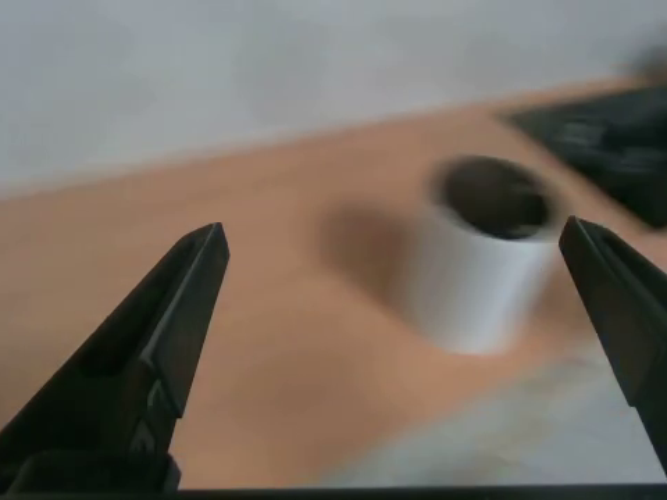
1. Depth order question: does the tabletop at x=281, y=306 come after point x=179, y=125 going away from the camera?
No.
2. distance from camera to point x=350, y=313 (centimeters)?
Around 60.9 cm.
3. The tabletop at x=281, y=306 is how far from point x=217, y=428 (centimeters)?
Around 17.6 cm.
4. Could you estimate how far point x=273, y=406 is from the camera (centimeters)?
Around 51.1 cm.
